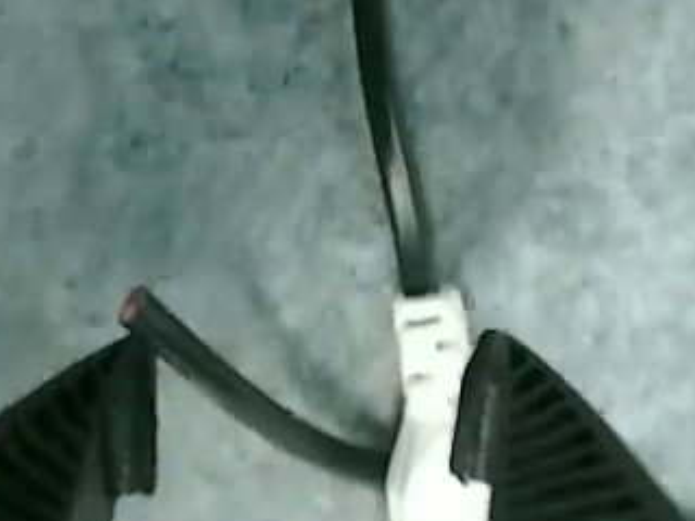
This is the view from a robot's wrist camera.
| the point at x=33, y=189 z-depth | 0.124 m |
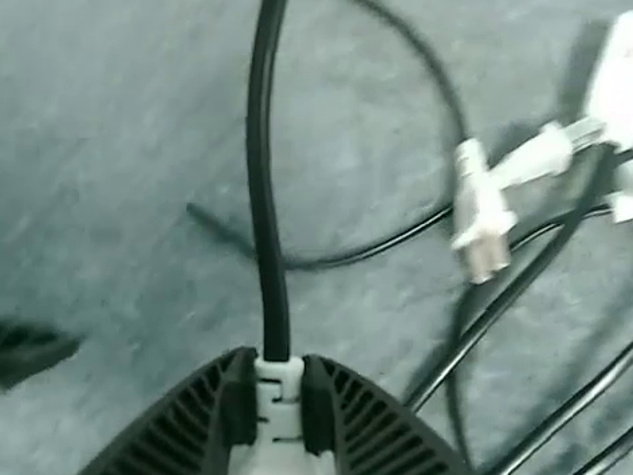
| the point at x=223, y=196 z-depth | 0.256 m |
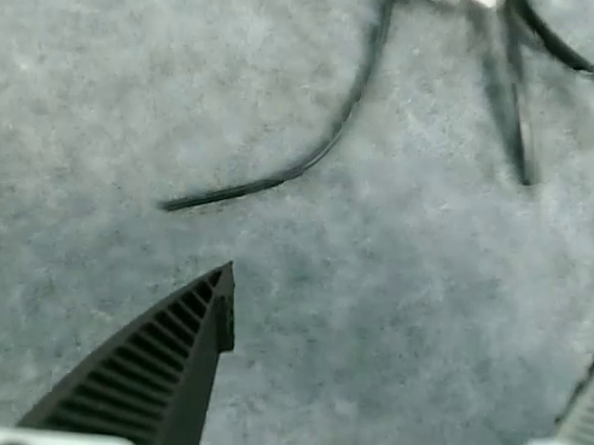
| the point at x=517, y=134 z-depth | 0.171 m |
